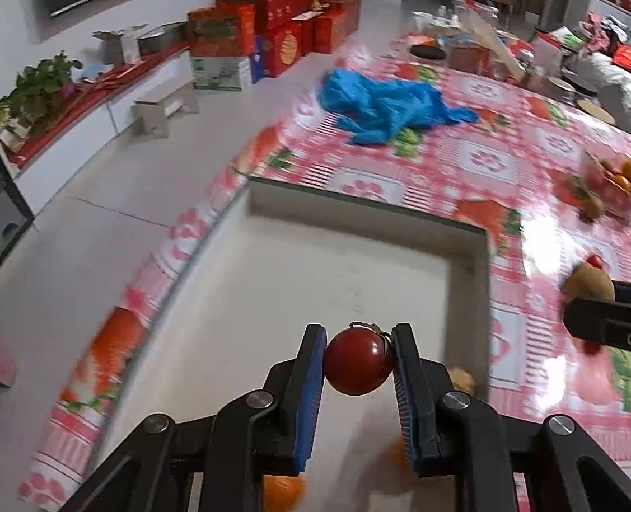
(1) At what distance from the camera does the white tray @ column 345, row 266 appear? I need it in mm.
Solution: Around 272 millimetres.
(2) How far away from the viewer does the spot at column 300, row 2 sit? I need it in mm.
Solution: Around 1903 millimetres.
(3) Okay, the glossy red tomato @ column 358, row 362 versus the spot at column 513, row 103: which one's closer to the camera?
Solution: The glossy red tomato @ column 358, row 362.
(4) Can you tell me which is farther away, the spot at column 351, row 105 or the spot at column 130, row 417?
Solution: The spot at column 351, row 105.
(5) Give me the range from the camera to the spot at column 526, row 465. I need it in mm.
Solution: Around 58 millimetres.
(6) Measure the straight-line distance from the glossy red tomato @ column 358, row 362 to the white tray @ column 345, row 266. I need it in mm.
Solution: Around 169 millimetres.
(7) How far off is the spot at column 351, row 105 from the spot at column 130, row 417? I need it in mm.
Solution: Around 419 millimetres.
